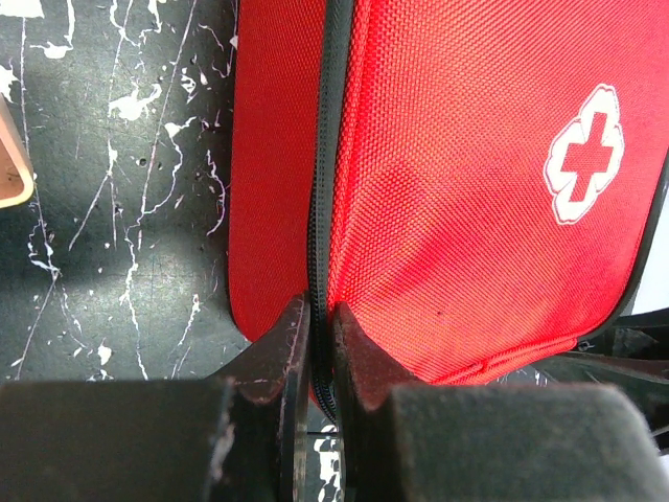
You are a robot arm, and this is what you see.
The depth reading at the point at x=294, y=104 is 14.1 cm.
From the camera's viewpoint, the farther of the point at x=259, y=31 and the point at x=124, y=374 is the point at x=124, y=374.
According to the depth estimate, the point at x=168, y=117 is 17.6 cm from the camera.
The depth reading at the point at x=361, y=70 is 12.0 cm.
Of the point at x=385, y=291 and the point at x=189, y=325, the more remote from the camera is the point at x=189, y=325.
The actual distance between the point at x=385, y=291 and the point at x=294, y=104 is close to 7.3 cm.
